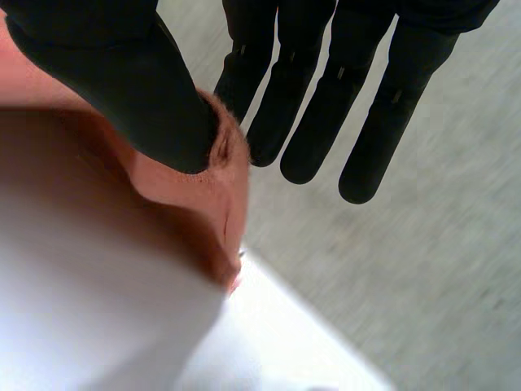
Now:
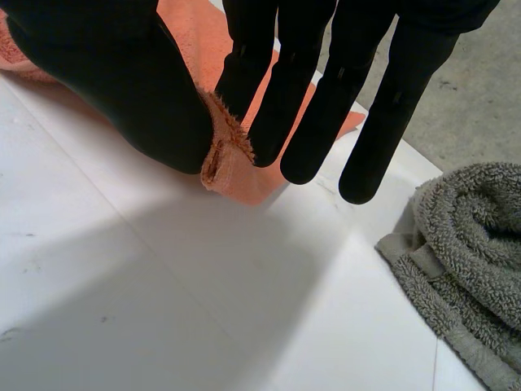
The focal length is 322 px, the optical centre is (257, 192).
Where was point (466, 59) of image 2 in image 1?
[343, 235]
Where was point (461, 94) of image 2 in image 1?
[341, 265]
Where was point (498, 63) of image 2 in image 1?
[368, 242]
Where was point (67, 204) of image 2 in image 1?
out of view
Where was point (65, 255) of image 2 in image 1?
out of view
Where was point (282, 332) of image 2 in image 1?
out of view
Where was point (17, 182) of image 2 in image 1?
out of view
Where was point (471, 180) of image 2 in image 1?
out of view
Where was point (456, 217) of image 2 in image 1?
out of view
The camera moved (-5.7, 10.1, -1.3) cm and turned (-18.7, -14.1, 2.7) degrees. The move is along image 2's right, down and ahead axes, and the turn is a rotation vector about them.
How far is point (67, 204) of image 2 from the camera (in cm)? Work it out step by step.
Match in image 1: out of view, so can't triangulate
Estimated depth ~ 12.7 cm
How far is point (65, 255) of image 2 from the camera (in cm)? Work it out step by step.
Match in image 1: out of view, so can't triangulate
Estimated depth ~ 11.2 cm
